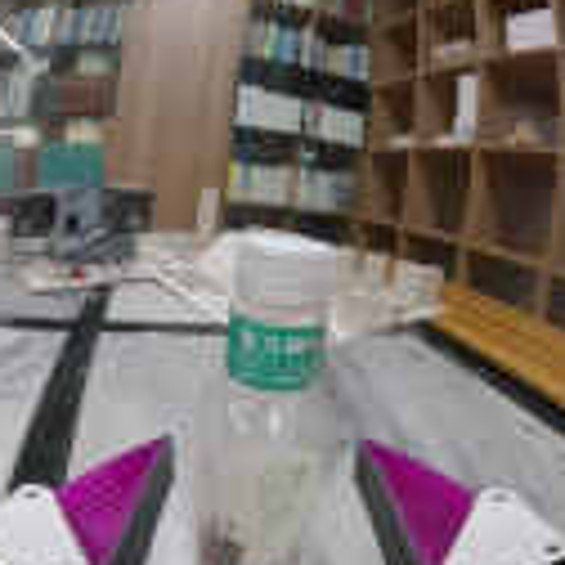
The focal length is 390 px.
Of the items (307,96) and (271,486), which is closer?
(271,486)

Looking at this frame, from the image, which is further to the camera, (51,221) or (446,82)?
(446,82)

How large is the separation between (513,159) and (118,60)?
2.364 metres

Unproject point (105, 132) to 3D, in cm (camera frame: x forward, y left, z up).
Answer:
(206.6, 105.3, 91.5)

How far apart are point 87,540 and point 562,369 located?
3.520 ft

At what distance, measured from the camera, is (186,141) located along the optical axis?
2200 millimetres

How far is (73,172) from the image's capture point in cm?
204.7

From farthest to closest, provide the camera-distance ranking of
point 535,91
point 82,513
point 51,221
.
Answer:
point 535,91
point 51,221
point 82,513

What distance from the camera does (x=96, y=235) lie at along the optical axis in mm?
764

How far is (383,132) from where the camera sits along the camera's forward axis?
2.595 m

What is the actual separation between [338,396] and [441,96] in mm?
2283

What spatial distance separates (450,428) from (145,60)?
2.421 metres

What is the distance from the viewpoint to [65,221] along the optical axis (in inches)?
28.56

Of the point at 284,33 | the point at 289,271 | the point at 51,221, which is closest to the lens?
the point at 289,271

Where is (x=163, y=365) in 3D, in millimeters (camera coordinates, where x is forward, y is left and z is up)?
(465, 147, -103)

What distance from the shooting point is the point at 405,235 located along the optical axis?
2.272 metres

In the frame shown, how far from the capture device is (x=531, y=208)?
1.875 meters

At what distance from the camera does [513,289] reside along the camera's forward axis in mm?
1987

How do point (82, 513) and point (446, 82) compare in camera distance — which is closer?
point (82, 513)

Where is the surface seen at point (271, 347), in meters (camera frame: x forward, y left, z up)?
(0.149, 0.004, -0.025)

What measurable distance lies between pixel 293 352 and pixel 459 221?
2.472 meters

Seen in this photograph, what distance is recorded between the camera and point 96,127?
2.101 meters

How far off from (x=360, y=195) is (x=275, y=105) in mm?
865
